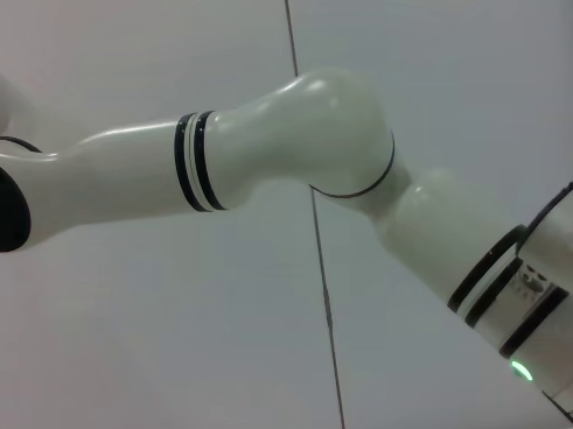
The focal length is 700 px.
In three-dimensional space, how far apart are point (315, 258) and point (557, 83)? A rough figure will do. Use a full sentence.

Measured in 3D, the distance from point (315, 258) to point (557, 83) is 0.35 m.

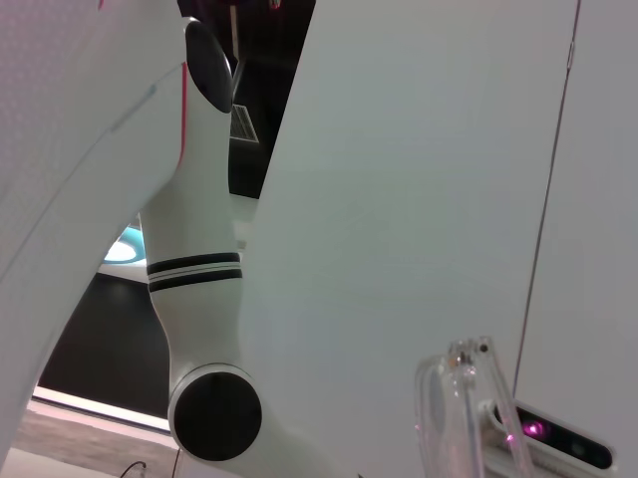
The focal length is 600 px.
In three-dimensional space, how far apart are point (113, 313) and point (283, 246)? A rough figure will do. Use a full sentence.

Measured in 3D, the distance from point (113, 313) to point (283, 246) is 4.91 m.

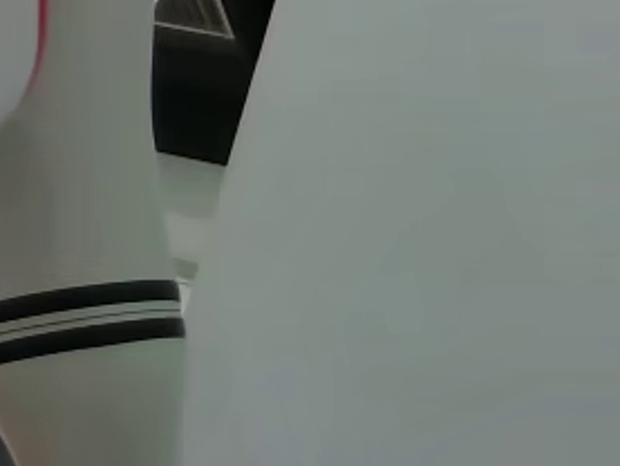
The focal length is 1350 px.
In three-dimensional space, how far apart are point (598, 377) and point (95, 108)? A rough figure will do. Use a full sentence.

Measured in 3D, the distance from point (598, 377) to point (95, 108) is 0.42 m.

